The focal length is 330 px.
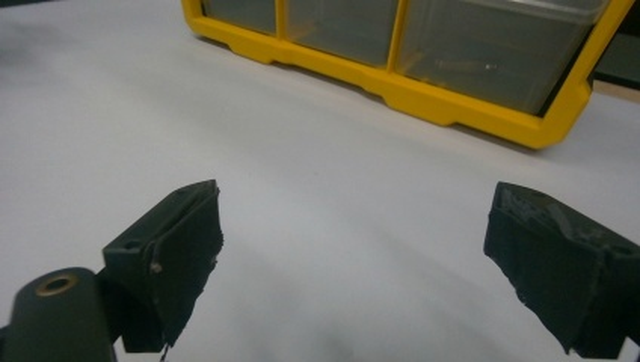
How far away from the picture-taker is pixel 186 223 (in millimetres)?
76

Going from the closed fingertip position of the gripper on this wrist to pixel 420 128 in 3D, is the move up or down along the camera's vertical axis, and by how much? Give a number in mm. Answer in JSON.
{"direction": "up", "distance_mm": 48}

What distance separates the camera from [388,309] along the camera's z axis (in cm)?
14.8

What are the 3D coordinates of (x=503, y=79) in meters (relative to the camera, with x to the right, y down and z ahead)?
(0.130, -0.072, 0.231)

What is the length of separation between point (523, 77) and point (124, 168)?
0.274 meters

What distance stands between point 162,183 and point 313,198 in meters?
0.095

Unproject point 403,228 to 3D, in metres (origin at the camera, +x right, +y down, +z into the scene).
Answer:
(0.047, 0.027, 0.184)

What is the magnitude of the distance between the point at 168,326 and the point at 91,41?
0.428 meters

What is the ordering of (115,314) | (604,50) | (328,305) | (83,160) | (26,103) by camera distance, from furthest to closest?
(26,103), (83,160), (604,50), (328,305), (115,314)

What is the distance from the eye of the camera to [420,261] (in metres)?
0.168

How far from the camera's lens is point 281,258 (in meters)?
0.166

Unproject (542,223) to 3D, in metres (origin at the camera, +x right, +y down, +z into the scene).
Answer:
(0.051, 0.010, 0.074)

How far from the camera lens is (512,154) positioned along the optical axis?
24.0 cm

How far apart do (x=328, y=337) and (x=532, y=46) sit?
216mm

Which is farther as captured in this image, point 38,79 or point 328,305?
point 38,79

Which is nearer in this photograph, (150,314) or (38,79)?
(150,314)

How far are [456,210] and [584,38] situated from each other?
127 millimetres

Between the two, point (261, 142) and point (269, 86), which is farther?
point (269, 86)

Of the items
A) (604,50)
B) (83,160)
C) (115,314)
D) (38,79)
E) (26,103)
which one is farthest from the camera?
(38,79)

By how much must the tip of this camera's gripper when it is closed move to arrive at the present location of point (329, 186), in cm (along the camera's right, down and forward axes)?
(-0.2, -0.3, 9.5)

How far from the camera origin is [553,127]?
0.218 metres

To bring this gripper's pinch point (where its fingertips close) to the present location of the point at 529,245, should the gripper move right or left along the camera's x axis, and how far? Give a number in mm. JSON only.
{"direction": "right", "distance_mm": 41}

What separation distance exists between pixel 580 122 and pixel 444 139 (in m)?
0.131

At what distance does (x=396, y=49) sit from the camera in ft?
0.865

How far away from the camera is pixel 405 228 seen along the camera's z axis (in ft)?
0.604

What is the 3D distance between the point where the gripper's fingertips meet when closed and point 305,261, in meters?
0.065

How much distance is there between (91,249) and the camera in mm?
166
